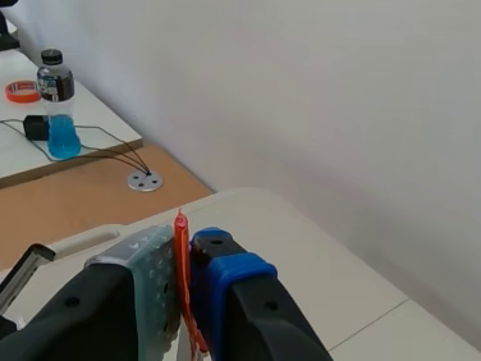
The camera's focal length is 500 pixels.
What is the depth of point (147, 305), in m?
0.110
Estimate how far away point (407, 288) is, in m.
0.738
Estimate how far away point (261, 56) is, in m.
0.803
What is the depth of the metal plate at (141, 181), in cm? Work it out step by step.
Actual size ≈ 7.3 cm
Edge pixels: (128, 181), (163, 181)
Apparent size = 163 - 128 = 35 px
Distance = focal length × actual size / apparent size = 500 × 7.3 / 35 = 104.3 cm
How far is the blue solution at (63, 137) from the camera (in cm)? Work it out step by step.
Actual size ≈ 9.0 cm
Edge pixels: (63, 115), (63, 158)
Apparent size = 158 - 115 = 43 px
Distance = focal length × actual size / apparent size = 500 × 9.0 / 43 = 104.7 cm
